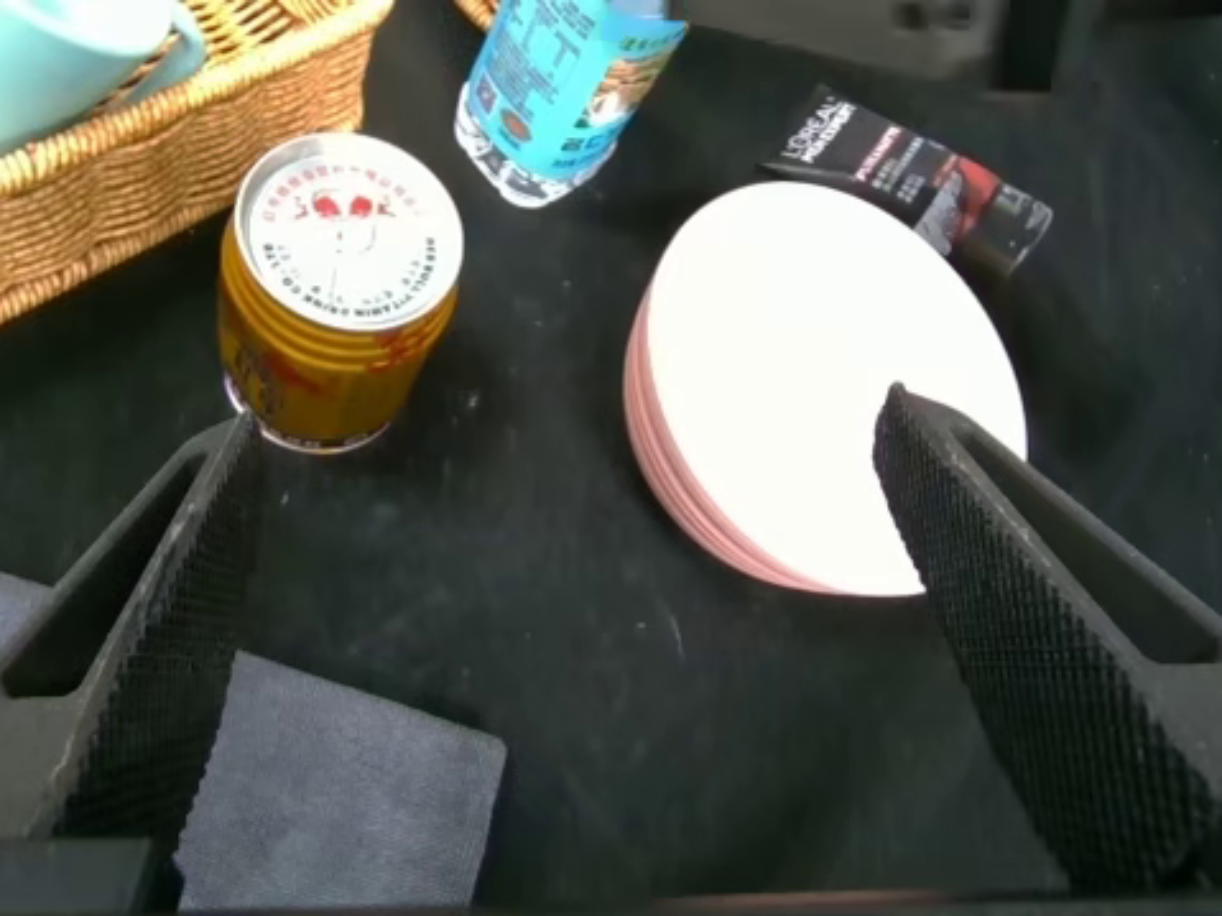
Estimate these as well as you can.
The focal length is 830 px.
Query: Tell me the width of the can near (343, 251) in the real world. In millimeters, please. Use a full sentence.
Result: The width of the can near (343, 251) is 61 millimeters.
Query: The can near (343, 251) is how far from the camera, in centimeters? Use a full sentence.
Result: The can near (343, 251) has a depth from the camera of 20.7 centimeters.
